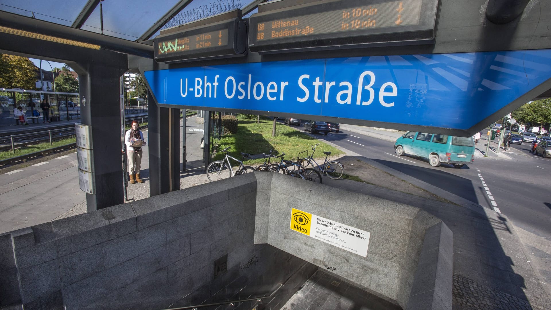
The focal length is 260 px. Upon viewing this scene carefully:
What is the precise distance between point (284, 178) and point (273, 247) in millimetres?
1695

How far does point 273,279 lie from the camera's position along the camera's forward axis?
5641mm

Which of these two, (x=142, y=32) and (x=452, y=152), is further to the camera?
(x=452, y=152)

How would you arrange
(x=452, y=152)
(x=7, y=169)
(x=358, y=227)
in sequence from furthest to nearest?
(x=452, y=152)
(x=7, y=169)
(x=358, y=227)

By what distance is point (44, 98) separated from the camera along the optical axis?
22078mm

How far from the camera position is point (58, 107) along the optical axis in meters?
23.0

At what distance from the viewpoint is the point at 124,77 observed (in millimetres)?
9789

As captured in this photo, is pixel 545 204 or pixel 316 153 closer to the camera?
pixel 545 204

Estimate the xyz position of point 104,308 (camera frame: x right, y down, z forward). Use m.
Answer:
(-1.85, 1.66, 2.83)

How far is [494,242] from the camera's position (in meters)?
6.29

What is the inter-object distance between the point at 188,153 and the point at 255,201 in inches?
344

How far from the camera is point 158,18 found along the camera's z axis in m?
3.82

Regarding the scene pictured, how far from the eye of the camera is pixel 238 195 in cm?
429

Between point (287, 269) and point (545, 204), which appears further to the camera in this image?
point (545, 204)

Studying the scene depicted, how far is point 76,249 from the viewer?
8.21ft

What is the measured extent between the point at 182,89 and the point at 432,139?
49.1ft

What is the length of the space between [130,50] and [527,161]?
81.7 feet

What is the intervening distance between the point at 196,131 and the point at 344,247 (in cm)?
1709

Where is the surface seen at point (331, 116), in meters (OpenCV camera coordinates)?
(0.55, -0.39, 2.60)

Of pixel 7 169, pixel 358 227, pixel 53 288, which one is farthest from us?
pixel 7 169

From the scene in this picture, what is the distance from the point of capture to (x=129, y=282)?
3.00 m

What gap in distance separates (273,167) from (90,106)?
226 inches

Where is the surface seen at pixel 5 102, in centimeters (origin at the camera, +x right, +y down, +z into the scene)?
(-2066, -405, 1998)
